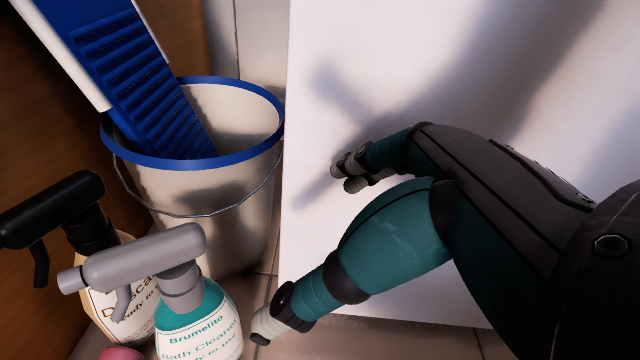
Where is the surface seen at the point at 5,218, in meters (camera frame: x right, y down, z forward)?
(-0.228, 0.028, 0.209)

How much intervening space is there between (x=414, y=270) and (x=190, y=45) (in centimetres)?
67.3

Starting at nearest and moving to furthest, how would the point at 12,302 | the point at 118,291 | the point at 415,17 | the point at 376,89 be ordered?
the point at 415,17 < the point at 376,89 < the point at 118,291 < the point at 12,302

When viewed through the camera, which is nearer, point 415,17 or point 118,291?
point 415,17

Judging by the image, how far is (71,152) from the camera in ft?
1.099

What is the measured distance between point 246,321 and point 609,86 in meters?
0.463

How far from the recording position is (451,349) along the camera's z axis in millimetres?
432

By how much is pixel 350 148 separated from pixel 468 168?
0.133 m

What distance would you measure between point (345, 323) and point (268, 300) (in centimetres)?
12.5

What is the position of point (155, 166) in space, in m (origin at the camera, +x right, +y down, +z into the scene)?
(-0.163, -0.013, 0.285)

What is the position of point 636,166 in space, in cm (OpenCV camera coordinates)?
(22.3, -0.9, 20.3)

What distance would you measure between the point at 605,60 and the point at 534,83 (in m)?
0.034

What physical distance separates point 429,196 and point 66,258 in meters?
0.438

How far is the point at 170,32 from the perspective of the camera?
1.697ft

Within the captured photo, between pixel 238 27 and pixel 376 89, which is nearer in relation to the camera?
pixel 376 89

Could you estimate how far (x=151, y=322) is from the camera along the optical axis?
373mm

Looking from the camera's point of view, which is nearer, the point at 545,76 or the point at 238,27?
the point at 545,76

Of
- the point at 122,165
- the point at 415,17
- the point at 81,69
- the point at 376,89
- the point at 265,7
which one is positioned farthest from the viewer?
the point at 265,7

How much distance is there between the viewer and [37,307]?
0.315 meters

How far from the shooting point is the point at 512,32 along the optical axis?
0.152m

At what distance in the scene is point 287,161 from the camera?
0.215 m

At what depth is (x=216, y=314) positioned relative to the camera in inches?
11.20

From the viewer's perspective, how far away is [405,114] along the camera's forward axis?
18.5 cm
